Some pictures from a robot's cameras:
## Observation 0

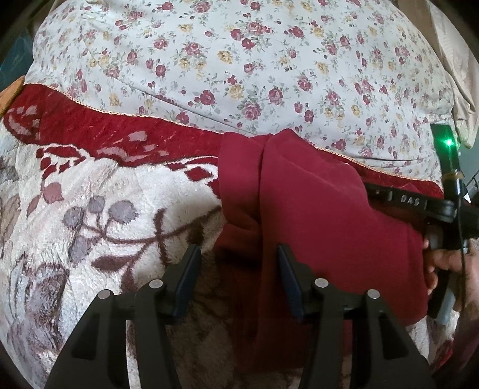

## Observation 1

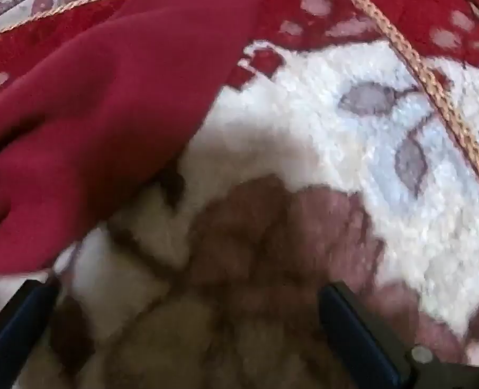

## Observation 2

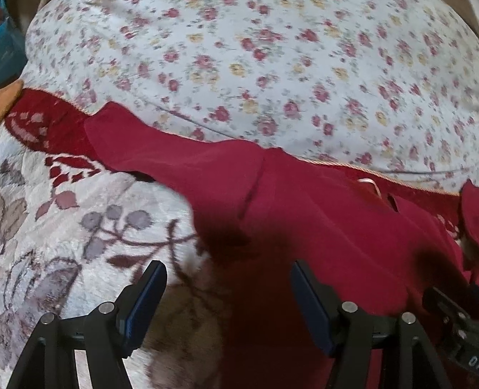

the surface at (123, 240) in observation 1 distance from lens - 0.114 m
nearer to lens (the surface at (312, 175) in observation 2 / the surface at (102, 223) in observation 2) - The surface at (102, 223) in observation 2
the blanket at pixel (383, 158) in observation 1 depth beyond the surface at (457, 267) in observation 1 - 0.028 m
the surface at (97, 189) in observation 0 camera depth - 0.139 m
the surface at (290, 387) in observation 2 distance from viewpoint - 0.099 m
